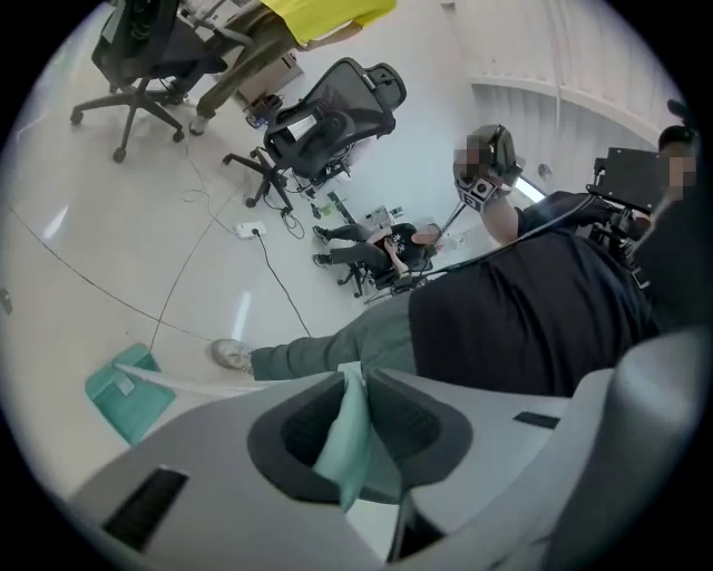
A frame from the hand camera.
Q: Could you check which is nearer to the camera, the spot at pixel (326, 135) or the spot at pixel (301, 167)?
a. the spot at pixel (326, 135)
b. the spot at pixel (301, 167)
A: a
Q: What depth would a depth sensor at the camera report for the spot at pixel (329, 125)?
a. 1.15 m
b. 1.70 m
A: a
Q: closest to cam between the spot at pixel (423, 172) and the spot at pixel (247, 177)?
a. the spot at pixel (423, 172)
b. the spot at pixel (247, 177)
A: b
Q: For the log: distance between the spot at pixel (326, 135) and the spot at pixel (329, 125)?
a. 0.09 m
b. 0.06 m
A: a
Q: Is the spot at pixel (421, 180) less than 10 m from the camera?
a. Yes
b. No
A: a
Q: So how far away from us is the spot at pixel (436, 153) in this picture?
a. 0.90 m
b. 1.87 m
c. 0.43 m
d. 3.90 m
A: d
